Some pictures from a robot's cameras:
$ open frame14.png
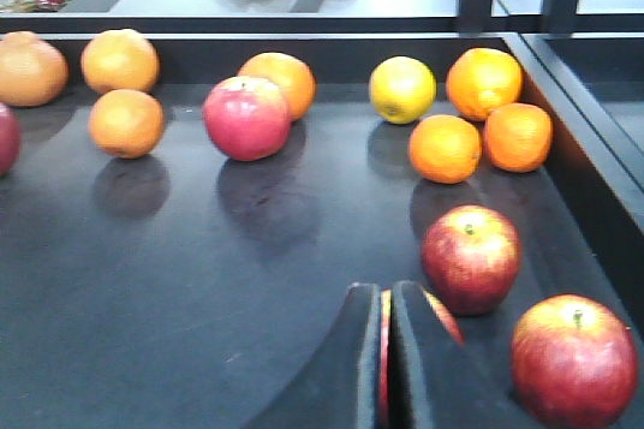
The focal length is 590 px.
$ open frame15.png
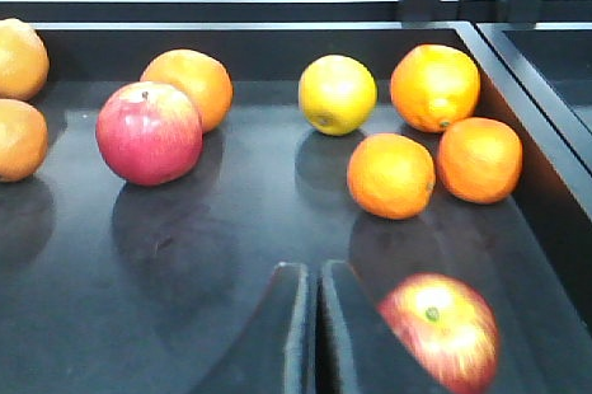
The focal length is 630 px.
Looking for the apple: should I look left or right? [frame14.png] right
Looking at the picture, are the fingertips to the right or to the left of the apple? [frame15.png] right
